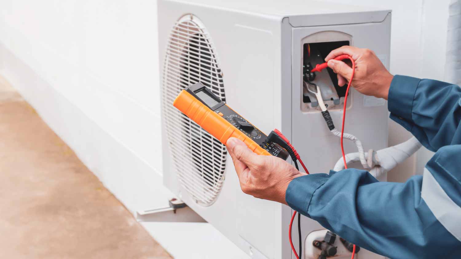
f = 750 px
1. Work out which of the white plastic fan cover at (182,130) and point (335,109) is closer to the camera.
point (335,109)
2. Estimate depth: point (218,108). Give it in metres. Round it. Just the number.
1.4
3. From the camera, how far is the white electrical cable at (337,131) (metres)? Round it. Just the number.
1.4
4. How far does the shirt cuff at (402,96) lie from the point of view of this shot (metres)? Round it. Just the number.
1.4
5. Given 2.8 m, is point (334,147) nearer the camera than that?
yes
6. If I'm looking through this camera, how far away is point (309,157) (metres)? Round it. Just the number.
1.4
